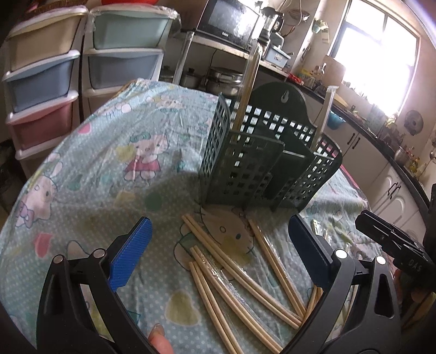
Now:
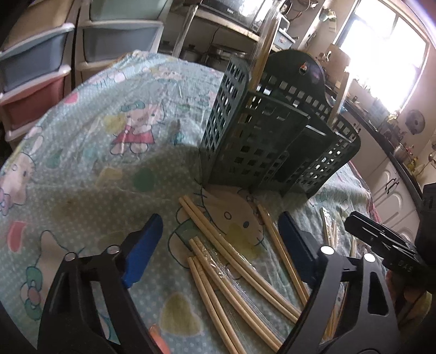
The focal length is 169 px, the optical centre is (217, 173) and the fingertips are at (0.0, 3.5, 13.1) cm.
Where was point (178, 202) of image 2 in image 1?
[181, 219]
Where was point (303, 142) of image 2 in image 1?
[284, 164]
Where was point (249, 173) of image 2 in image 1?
[240, 193]
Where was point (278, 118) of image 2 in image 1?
[257, 148]
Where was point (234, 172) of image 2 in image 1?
[227, 193]
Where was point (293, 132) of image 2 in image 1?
[273, 157]
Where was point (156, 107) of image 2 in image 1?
[160, 137]
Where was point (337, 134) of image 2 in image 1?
[316, 153]
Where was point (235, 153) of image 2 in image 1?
[225, 178]
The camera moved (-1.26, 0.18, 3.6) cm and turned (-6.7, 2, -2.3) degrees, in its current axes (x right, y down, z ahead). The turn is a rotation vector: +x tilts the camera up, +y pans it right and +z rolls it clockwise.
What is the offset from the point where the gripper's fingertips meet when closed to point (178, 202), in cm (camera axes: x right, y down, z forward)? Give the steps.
Same point in image 1: (181, 219)
Lens distortion: small
Corrected for the turn = (181, 219) rotated by (6.7, -2, 2.3) degrees = (174, 197)
Parallax in y = 197 - 202 = -5 px, too small to triangulate
Depth by eye: about 14.8 cm
Right of the camera: about -3.6 cm
Down from the camera: about 2.6 cm
Offset = (right, down, depth) - fingertips = (-3.6, 2.6, 14.8) - (0.0, 3.5, 13.1) = (-3.6, -0.9, 1.7) cm
Would the fingertips close on that exact spot? no
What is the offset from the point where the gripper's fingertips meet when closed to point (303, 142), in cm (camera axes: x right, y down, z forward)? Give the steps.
Same point in image 1: (284, 164)
Lens distortion: too large to triangulate
Depth by eye: about 14.6 cm
Right of the camera: about 8.4 cm
Down from the camera: about -3.1 cm
Offset = (right, down, depth) - fingertips = (8.4, -3.1, 14.6) - (0.0, 3.5, 13.1) = (8.4, -6.6, 1.5) cm
Would the fingertips close on that exact spot? no
